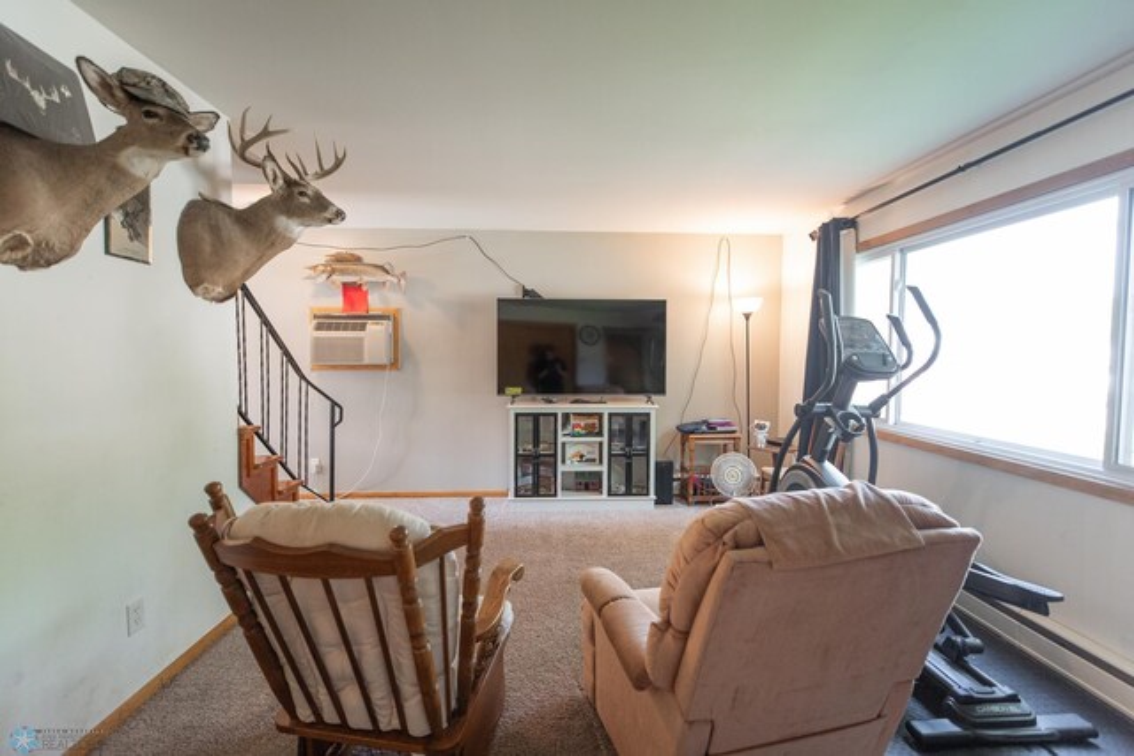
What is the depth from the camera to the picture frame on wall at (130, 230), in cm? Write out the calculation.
Edge pixels: (148, 187), (148, 264)
Actual size across the line of sight ≈ 28.4 cm
Size in the image = 264 - 187 = 77 px
Focal length ≈ 470 px
Depth = focal length · actual size / size in the image = 470 · 28.4 / 77 = 173.4 cm
